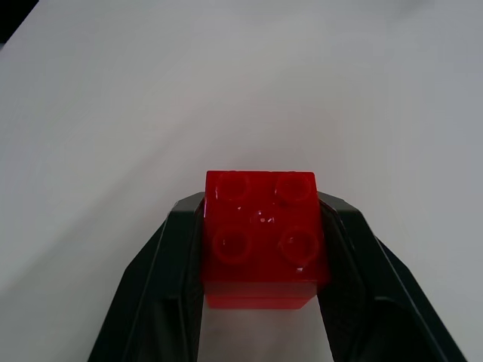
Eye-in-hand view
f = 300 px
> Ignore everything else; how wide is the red cube?
approx. 0.030 m
